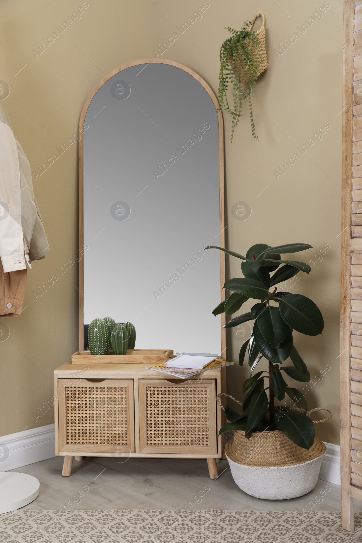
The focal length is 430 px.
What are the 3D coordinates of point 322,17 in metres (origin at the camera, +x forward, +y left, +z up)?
(1.99, -0.65, 1.17)

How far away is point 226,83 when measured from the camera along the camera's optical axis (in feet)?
7.80

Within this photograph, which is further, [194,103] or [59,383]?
[194,103]

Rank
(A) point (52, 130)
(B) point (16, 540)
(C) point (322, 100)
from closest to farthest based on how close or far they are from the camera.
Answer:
(B) point (16, 540) → (C) point (322, 100) → (A) point (52, 130)

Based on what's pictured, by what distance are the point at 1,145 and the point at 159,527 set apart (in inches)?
65.6

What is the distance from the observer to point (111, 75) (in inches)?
100

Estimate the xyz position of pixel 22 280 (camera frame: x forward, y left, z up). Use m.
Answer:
(1.92, 0.70, -0.04)

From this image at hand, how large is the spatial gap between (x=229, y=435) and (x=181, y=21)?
97.5 inches

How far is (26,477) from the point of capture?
202 cm

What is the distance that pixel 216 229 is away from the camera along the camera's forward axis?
241cm

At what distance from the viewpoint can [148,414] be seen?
2051 millimetres

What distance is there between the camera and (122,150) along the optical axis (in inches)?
98.0

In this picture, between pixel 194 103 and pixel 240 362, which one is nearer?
pixel 240 362

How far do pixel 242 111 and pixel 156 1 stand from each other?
1029 mm

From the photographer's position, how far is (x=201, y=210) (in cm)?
242

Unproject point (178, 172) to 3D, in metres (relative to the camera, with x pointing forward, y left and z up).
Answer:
(2.46, 0.01, 0.56)

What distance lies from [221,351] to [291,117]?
4.14ft

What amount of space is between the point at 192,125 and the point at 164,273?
2.81ft

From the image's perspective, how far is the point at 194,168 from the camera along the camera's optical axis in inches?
96.3

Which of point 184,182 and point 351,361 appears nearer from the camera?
point 351,361

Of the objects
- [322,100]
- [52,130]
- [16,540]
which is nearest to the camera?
[16,540]

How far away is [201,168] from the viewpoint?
2.44m

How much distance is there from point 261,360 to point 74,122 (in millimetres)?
1728
